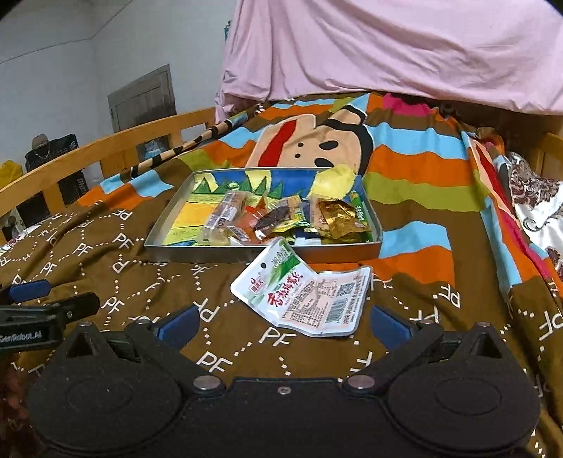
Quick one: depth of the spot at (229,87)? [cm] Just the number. 83
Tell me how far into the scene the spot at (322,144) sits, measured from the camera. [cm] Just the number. 60
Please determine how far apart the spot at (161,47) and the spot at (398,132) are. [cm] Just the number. 161
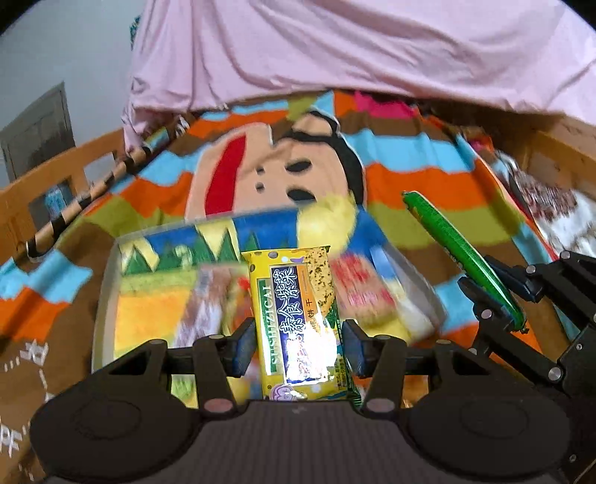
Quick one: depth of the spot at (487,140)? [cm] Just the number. 50
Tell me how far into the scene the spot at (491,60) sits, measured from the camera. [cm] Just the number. 38
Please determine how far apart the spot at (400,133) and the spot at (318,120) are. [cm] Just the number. 16
